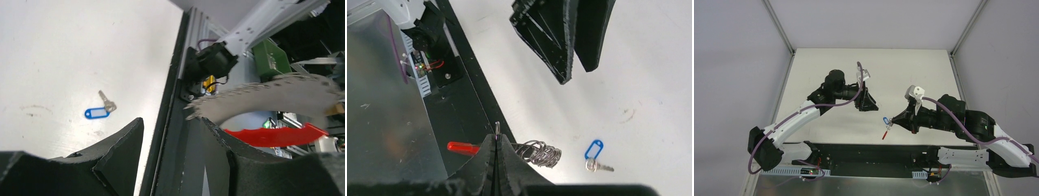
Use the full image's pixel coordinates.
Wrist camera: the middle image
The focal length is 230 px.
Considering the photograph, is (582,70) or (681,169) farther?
(582,70)

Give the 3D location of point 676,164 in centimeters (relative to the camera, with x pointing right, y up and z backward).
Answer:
(29.3, -12.5, -45.4)

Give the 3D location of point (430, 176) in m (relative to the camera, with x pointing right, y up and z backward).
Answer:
(-0.194, -0.171, -0.478)

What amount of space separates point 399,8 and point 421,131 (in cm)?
26.5

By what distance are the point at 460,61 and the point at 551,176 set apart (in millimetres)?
351

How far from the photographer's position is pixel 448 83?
1.829 ft

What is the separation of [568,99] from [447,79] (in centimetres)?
29.4

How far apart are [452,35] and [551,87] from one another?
0.997 feet

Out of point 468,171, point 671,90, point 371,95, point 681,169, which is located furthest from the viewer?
point 371,95

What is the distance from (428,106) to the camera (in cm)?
54.2

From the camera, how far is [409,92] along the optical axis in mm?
562

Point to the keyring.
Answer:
(591, 165)

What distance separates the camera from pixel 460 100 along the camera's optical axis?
0.540 metres

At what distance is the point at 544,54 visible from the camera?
24.4 cm

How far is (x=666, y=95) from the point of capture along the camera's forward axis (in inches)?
19.88

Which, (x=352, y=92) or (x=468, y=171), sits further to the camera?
(x=352, y=92)

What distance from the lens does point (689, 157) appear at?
17.99 inches

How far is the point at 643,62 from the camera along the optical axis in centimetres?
53.7
